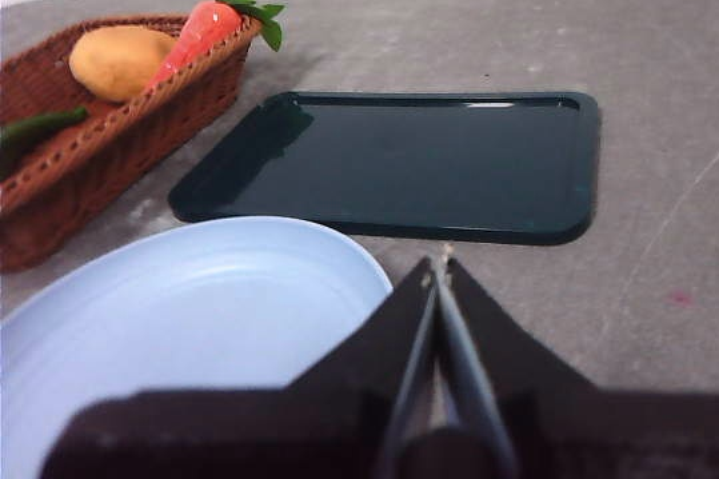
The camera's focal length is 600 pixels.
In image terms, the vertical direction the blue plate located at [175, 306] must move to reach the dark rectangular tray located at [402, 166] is up.
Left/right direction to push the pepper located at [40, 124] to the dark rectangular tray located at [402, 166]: right.
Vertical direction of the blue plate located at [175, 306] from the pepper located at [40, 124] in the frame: down
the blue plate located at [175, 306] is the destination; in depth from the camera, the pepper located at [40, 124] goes closer
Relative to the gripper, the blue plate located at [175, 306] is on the left.
